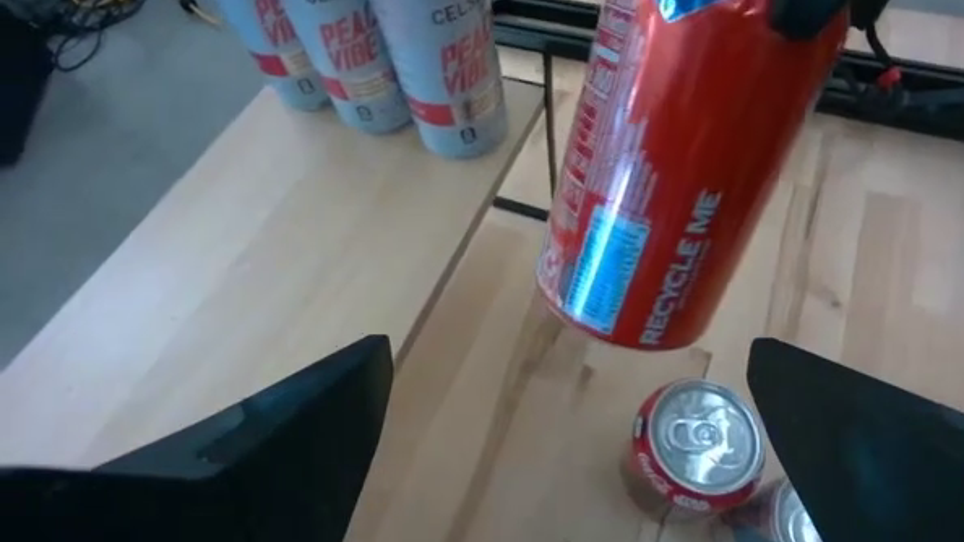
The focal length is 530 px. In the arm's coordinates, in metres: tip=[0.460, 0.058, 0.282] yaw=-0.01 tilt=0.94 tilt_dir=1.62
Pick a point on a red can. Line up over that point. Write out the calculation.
Red can: at (693, 458)
Going straight down, the gripper lands at: (573, 533)
Offset right in the image ≈ 0.058 m
Offset up in the image ≈ 0.018 m
Image right, in the arm's axes = (cos(yaw), sin(yaw)) = (cos(-0.01), sin(-0.01)) = (1.000, -0.010)
Image up, in the arm's axes = (-sin(yaw), cos(yaw)) = (0.010, 1.000)
Move = offset right × image right + offset up × image up = 0.058 × (1.000, -0.010) + 0.018 × (0.010, 1.000) = (0.058, 0.017) m
New position = tip + move = (0.460, 0.058) + (0.058, 0.017) = (0.518, 0.075) m
Length of the move = √(0.058² + 0.017²) = 0.060 m
Lined up already (within 0.02 m)? 0.060 ≥ 0.02, so no
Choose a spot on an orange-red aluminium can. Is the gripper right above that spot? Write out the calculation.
Orange-red aluminium can: at (701, 85)
Going straight down, the gripper lands at: (573, 533)
Offset right in the image ≈ 0.035 m
Offset up in the image ≈ 0.064 m
Image right, in the arm's axes = (cos(yaw), sin(yaw)) = (cos(-0.01), sin(-0.01)) = (1.000, -0.010)
Image up, in the arm's axes = (-sin(yaw), cos(yaw)) = (0.010, 1.000)
Move = offset right × image right + offset up × image up = 0.035 × (1.000, -0.010) + 0.064 × (0.010, 1.000) = (0.036, 0.064) m
New position = tip + move = (0.460, 0.058) + (0.036, 0.064) = (0.496, 0.122) m
Length of the move = √(0.036² + 0.064²) = 0.073 m
Lined up (within 0.02 m)? 0.073 ≥ 0.02, so no
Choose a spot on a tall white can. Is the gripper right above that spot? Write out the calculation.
Tall white can: at (430, 4)
Going straight down, the gripper lands at: (573, 533)
Offset right in the image ≈ -0.054 m
Offset up in the image ≈ 0.181 m
Image right, in the arm's axes = (cos(yaw), sin(yaw)) = (cos(-0.01), sin(-0.01)) = (1.000, -0.010)
Image up, in the arm's axes = (-sin(yaw), cos(yaw)) = (0.010, 1.000)
Move = offset right × image right + offset up × image up = -0.054 × (1.000, -0.010) + 0.181 × (0.010, 1.000) = (-0.052, 0.182) m
New position = tip + move = (0.460, 0.058) + (-0.052, 0.182) = (0.408, 0.240) m
Length of the move = √((-0.052)² + 0.182²) = 0.189 m
Lined up (within 0.02 m)? 0.189 ≥ 0.02, so no
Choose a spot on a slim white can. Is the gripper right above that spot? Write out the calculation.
Slim white can: at (244, 10)
Going straight down, the gripper lands at: (573, 533)
Offset right in the image ≈ -0.170 m
Offset up in the image ≈ 0.233 m
Image right, in the arm's axes = (cos(yaw), sin(yaw)) = (cos(-0.01), sin(-0.01)) = (1.000, -0.010)
Image up, in the arm's axes = (-sin(yaw), cos(yaw)) = (0.010, 1.000)
Move = offset right × image right + offset up × image up = -0.170 × (1.000, -0.010) + 0.233 × (0.010, 1.000) = (-0.168, 0.235) m
New position = tip + move = (0.460, 0.058) + (-0.168, 0.235) = (0.292, 0.293) m
Length of the move = √((-0.168)² + 0.235²) = 0.289 m
Lined up (within 0.02 m)? 0.289 ≥ 0.02, so no
